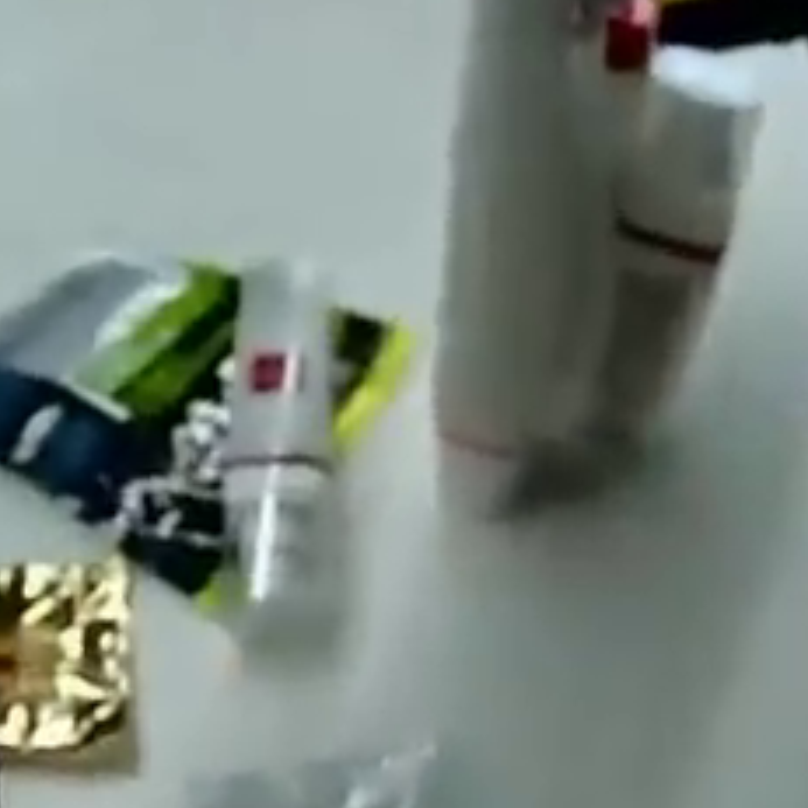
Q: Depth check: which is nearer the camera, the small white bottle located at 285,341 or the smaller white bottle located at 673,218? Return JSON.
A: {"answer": "smaller white bottle"}
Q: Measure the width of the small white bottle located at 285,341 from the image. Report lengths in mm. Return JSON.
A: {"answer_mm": 28}
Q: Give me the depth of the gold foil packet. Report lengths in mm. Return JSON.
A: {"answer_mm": 180}
